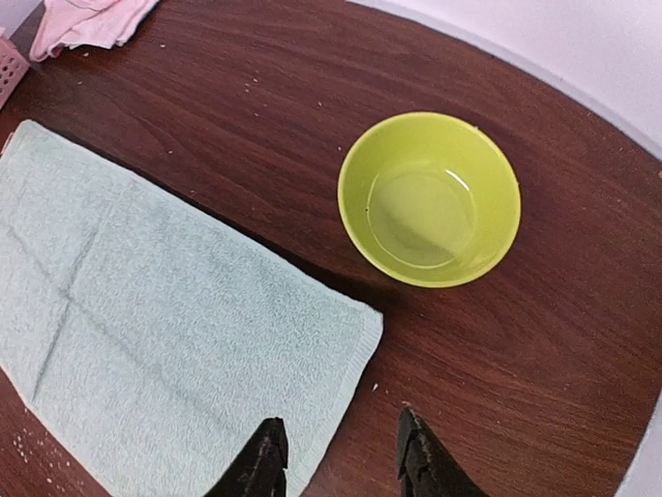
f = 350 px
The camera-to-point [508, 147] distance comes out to 0.26 metres.
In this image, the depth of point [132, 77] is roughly 0.31 metres.
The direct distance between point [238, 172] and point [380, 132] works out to 0.12 metres.
